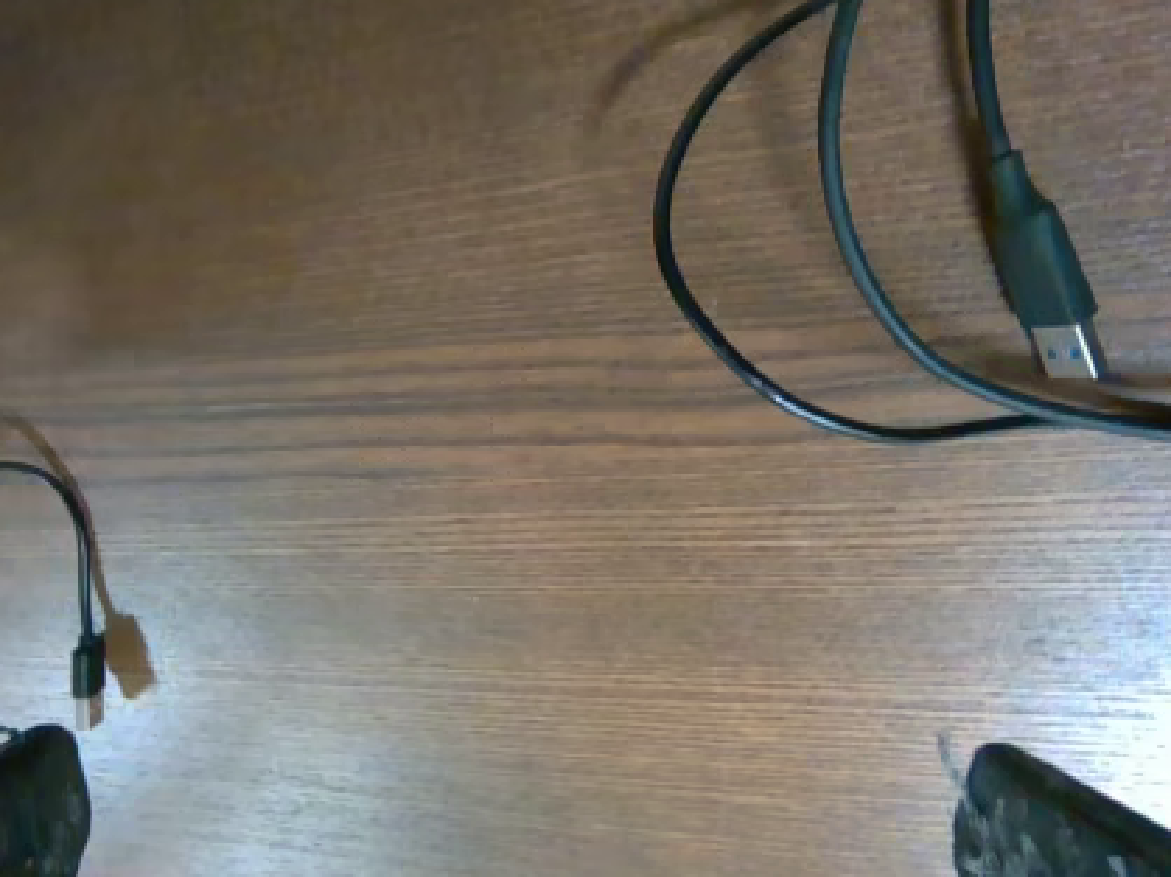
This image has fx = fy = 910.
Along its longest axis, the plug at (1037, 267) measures 51 mm.
